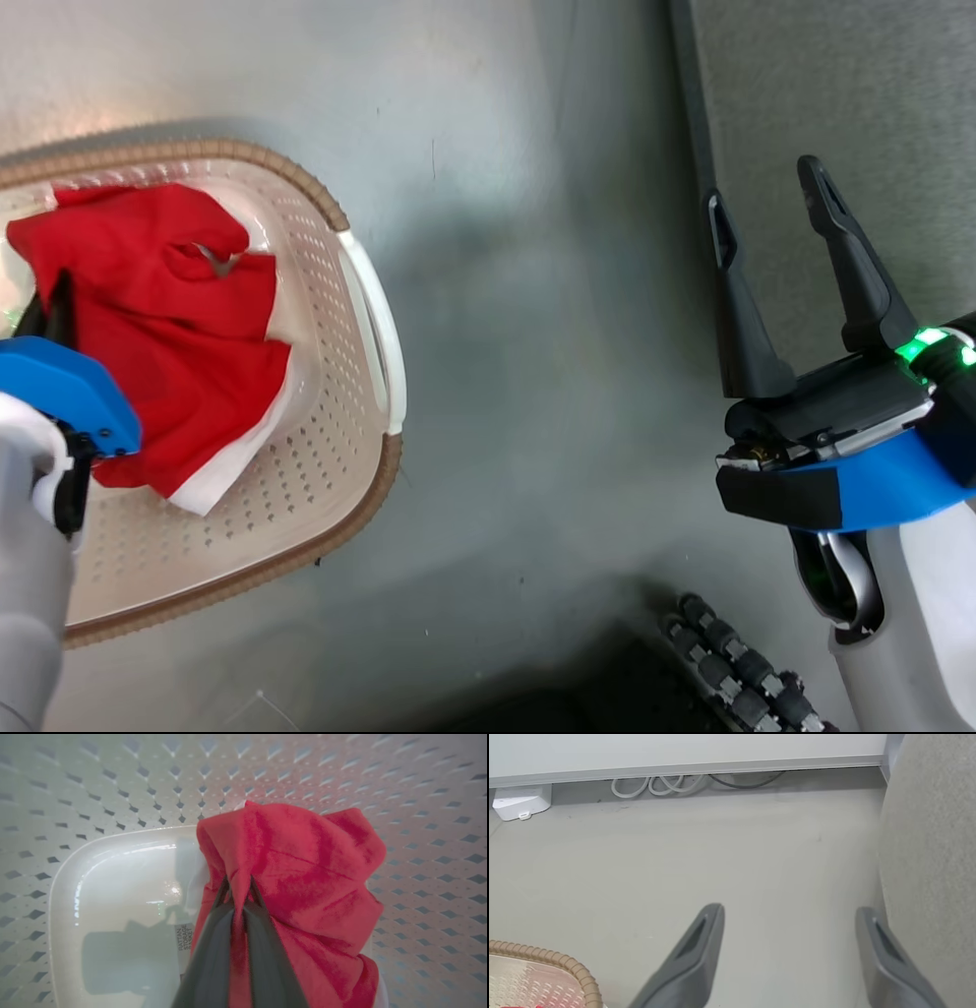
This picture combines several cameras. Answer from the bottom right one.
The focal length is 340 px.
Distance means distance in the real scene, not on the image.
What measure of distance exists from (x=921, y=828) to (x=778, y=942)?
0.846 ft

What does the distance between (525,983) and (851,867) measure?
42.1 cm

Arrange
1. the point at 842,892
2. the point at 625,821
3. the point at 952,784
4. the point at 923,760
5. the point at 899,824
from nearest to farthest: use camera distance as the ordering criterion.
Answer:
1. the point at 952,784
2. the point at 923,760
3. the point at 899,824
4. the point at 842,892
5. the point at 625,821

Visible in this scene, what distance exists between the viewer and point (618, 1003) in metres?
0.413

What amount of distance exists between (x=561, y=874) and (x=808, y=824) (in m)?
0.411

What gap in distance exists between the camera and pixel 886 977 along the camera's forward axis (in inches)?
2.78

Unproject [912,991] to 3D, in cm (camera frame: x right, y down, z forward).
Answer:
(3.9, 2.6, 6.5)

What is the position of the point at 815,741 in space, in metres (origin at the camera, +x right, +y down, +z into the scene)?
(0.135, -0.212, 0.547)

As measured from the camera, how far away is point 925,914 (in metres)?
0.202

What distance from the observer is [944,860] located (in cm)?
18.0

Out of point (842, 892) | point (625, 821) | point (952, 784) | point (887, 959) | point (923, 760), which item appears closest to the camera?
point (887, 959)

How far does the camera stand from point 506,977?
33.2cm

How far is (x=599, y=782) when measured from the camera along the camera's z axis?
0.759 metres

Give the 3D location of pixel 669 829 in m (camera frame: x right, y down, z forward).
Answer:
(-0.108, -0.073, 0.622)

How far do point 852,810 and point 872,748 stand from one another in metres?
0.107

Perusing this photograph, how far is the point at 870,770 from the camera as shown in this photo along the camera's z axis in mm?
661

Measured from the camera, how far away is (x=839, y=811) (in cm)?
59.0

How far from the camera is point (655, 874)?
55.1 cm

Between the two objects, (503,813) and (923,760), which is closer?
(923,760)

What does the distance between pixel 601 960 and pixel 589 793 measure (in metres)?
0.400

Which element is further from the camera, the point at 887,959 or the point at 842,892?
the point at 842,892

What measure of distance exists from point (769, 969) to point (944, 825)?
0.282 meters

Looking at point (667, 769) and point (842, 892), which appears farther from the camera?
point (667, 769)
